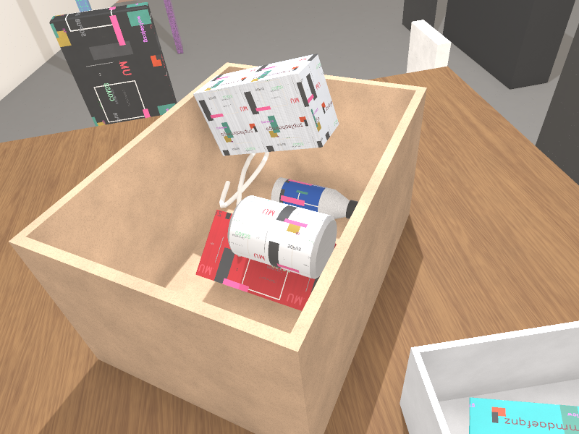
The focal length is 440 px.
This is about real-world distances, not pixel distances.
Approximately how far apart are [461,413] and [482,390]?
0.03 m

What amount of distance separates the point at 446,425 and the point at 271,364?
152 millimetres

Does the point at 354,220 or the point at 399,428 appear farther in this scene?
the point at 399,428

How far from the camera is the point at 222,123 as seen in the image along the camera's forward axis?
605 millimetres

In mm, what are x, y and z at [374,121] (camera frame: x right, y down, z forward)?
(119, -134, 609)

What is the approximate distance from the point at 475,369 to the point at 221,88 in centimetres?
44.1

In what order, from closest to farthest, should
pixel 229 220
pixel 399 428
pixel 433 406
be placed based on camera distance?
pixel 433 406, pixel 399 428, pixel 229 220

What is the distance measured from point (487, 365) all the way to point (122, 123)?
0.89 metres

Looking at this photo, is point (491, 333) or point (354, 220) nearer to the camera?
point (354, 220)

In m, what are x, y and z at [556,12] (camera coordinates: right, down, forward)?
(1.228, -0.939, 2.007)

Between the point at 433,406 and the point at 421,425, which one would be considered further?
the point at 421,425

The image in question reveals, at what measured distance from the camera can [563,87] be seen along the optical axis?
1163 millimetres

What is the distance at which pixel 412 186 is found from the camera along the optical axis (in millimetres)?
659

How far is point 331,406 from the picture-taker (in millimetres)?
472

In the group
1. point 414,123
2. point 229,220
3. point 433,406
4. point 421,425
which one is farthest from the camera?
point 229,220

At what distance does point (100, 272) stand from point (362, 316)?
30.1cm

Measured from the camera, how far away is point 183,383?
0.47 m

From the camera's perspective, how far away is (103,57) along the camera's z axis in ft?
5.42

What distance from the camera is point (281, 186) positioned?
2.307ft

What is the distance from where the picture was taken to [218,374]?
1.323 feet

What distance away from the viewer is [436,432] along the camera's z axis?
36.5cm

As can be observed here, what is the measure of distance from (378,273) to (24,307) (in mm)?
506

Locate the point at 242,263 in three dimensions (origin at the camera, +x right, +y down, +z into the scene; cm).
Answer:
(-6.0, 6.0, 56.2)
